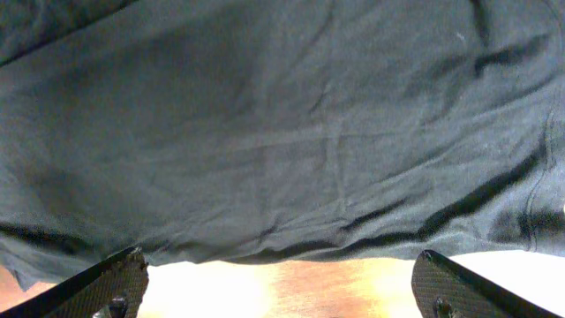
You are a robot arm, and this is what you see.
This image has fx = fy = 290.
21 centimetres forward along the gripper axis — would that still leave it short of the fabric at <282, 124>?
no
